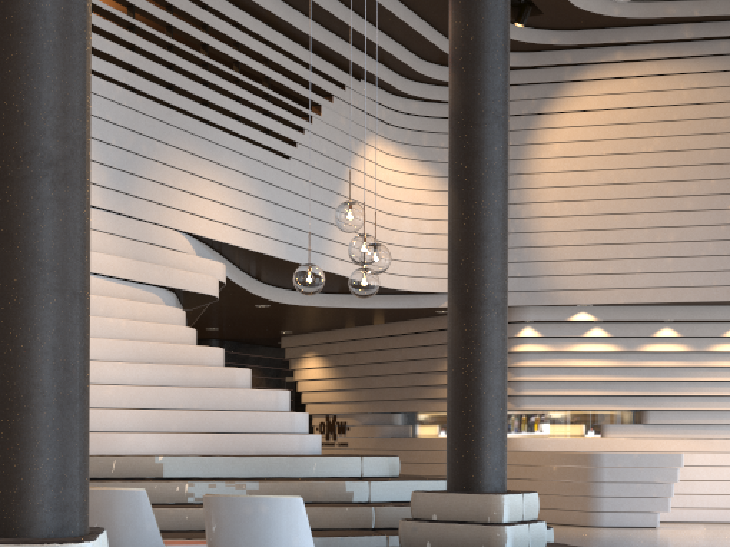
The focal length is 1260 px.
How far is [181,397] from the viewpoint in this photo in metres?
9.63

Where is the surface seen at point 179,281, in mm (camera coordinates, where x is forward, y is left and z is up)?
(11007, 1616, -66)

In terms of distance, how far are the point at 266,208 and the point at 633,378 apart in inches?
235

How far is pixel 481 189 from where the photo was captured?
7.98 metres

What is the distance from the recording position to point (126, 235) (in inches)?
413

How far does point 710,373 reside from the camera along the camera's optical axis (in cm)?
1632

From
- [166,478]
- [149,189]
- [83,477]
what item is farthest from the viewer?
[149,189]

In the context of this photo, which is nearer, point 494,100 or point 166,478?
point 494,100

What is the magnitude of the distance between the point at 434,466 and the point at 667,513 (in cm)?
317

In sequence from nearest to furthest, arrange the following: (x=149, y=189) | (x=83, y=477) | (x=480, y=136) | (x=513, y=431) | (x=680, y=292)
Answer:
(x=83, y=477) < (x=480, y=136) < (x=149, y=189) < (x=680, y=292) < (x=513, y=431)

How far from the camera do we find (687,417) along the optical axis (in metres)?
16.5

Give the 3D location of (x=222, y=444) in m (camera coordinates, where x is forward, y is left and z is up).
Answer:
(9.56, 1.09, -1.30)

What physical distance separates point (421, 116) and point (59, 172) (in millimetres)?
12435

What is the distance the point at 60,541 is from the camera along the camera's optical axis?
3618 mm

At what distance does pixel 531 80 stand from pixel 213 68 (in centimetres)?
526

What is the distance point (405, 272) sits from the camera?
51.6 feet

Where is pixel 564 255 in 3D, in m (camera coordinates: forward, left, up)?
(15.80, -2.41, 0.19)

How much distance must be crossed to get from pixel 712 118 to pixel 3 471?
13254 mm

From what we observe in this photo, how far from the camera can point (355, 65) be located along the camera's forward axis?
47.9ft

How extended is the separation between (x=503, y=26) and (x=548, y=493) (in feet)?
29.4

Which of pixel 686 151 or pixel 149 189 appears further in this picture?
pixel 686 151

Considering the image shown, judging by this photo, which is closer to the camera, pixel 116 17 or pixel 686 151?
pixel 116 17

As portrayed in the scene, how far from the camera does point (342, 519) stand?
9.02m
